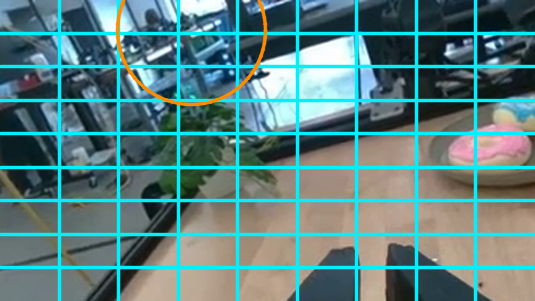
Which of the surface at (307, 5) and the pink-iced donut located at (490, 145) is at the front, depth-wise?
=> the pink-iced donut located at (490, 145)
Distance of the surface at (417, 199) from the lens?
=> 481mm
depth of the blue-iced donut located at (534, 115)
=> 479mm
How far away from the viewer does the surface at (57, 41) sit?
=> 3974mm
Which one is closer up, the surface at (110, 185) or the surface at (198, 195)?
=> the surface at (198, 195)
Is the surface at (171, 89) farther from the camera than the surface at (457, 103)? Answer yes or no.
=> yes
